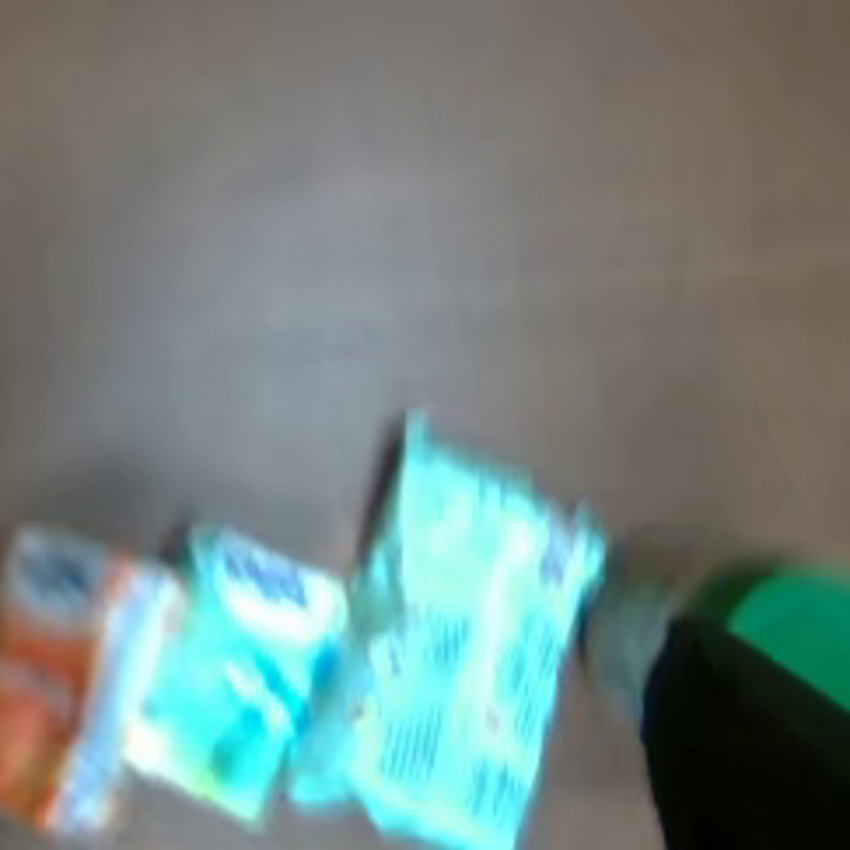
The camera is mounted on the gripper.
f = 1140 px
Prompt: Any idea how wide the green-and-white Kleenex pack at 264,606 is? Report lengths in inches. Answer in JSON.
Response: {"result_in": 1.8}

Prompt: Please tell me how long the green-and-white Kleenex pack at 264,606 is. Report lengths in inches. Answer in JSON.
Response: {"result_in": 2.8}

